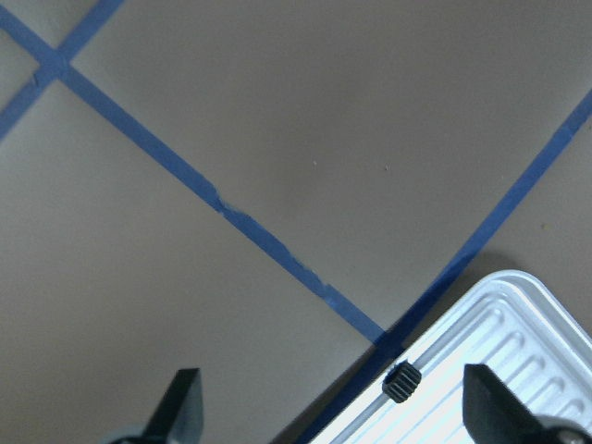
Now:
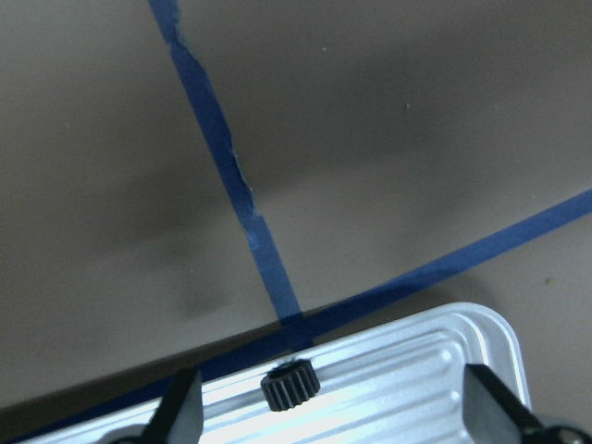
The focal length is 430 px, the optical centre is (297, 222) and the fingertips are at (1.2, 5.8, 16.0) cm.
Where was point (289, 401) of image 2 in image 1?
[405, 393]
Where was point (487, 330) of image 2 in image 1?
[517, 282]
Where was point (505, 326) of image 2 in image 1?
[526, 275]
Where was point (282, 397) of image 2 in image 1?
[400, 392]
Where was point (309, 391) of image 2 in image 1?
[415, 381]
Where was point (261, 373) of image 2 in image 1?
[379, 383]
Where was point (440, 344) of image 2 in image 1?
[489, 306]
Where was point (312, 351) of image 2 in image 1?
[405, 354]
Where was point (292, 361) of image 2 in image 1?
[395, 366]
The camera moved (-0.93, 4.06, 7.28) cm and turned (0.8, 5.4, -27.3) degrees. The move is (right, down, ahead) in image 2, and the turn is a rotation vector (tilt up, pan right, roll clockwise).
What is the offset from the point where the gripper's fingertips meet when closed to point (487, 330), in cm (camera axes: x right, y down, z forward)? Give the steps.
Same point in image 1: (517, 282)
Lens distortion: small
With the camera's turn undone = (517, 282) rotated by (-0.8, -5.4, 27.3) degrees = (419, 367)
Parallax in x = 419 − 487 = -68 px
Pixels from centre = 419 − 297 = 122 px
Depth = (focal length × move right − pixels from centre × move ahead) / parallax = (430 × (-0.93) − 122 × 7.28) / (-68) = (-399.9 − 888.16) / (-68) = -1288.06 / (-68) = 18.9 cm
Right of the camera = (x − centre x) × depth / focal length = (487 − 297) × 18.9 / 430 = 8.4 cm
Down from the camera = (y − centre y) × depth / focal length = (330 − 222) × 18.9 / 430 = 4.7 cm
Offset = (right, down, depth) − fingertips = (8.4, 4.7, 18.9) − (1.2, 5.8, 16.0) = (7.2, -1.1, 2.9) cm
Between the fingers? no
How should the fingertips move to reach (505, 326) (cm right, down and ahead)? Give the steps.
Same point in image 1: (526, 275)
Lens distortion: small
With the camera's turn undone = (526, 275) rotated by (-0.8, -5.4, 27.3) degrees = (430, 365)
Parallax in x = 430 − 505 = -75 px
Pixels from centre = 430 − 297 = 133 px
Depth = (focal length × move right − pixels from centre × move ahead) / parallax = (430 × (-0.93) − 133 × 7.28) / (-75) = (-399.9 − 968.24) / (-75) = -1368.14 / (-75) = 18.2 cm
Right of the camera = (x − centre x) × depth / focal length = (505 − 297) × 18.2 / 430 = 8.8 cm
Down from the camera = (y − centre y) × depth / focal length = (326 − 222) × 18.2 / 430 = 4.4 cm
Offset = (right, down, depth) − fingertips = (8.8, 4.4, 18.2) − (1.2, 5.8, 16.0) = (7.6, -1.4, 2.2) cm
Between the fingers? no
